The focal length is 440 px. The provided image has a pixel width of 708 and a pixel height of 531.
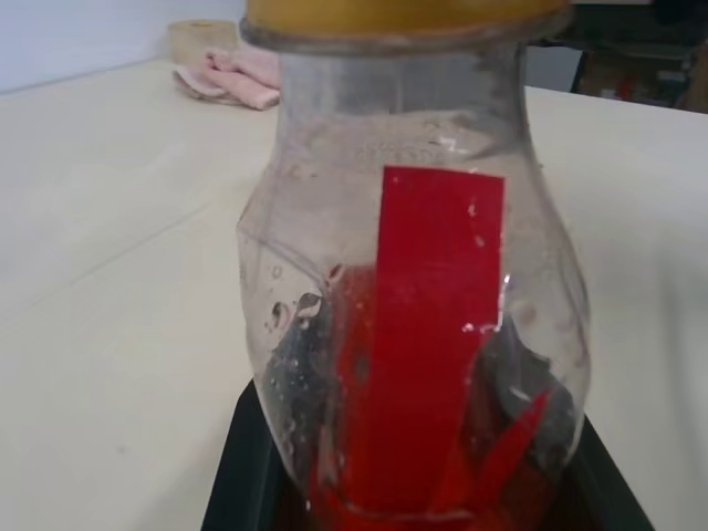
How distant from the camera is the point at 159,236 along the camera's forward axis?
1.011 ft

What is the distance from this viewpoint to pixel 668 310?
0.263 meters

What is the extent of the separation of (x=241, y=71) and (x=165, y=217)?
29.5cm

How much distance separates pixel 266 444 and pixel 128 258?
26.9 centimetres

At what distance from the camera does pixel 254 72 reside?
0.529 meters

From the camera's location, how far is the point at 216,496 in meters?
0.062

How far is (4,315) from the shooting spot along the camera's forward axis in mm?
247

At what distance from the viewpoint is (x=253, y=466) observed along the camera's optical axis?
0.062 meters

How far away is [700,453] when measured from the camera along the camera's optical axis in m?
0.191

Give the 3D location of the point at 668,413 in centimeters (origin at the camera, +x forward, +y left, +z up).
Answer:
(20.6, -15.1, -7.0)

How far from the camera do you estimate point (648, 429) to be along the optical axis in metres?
0.200

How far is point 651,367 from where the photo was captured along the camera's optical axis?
228mm

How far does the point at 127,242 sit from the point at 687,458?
13.43 inches

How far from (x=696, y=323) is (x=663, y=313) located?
0.056ft

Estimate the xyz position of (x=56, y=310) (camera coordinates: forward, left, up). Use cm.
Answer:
(25.1, 17.3, -2.5)

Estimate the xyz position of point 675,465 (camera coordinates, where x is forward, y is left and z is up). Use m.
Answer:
(0.186, -0.140, -0.086)
